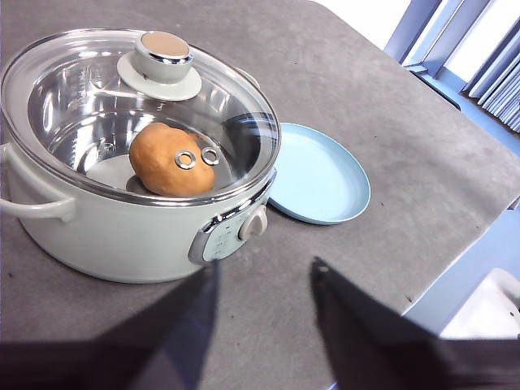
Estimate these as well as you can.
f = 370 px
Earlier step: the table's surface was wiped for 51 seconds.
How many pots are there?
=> One
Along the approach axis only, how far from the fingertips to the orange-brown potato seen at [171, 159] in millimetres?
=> Approximately 215 millimeters.
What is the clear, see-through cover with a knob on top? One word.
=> Lid
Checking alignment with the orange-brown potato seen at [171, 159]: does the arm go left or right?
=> Left.
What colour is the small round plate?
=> Light blue
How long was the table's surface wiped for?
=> It was wiped for 51 seconds.
